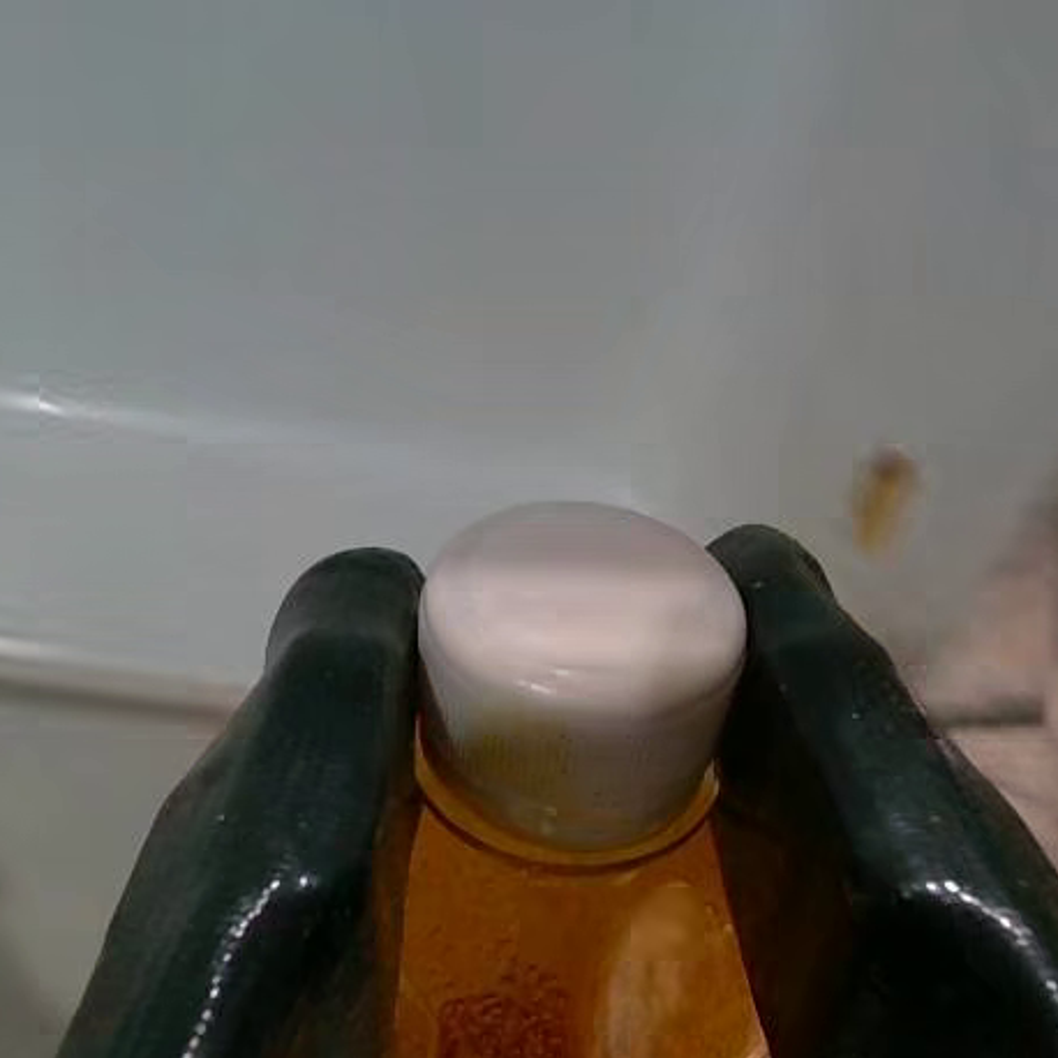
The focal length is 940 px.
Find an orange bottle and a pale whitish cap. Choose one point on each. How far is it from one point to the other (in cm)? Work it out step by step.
Orange bottle: at (571, 975), depth ≈ 8.7 cm
Pale whitish cap: at (583, 629), depth ≈ 7.4 cm
Difference in the image plane ≈ 3.3 cm
Depth difference = 8.7 − 7.4 = 1.3 cm
Distance = √(difference in the image plane² + depth difference²) = √(3.3² + 1.3²) = 3.5 cm
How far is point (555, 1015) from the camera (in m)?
0.090
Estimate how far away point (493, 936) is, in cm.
8.4
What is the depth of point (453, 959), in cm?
8.5
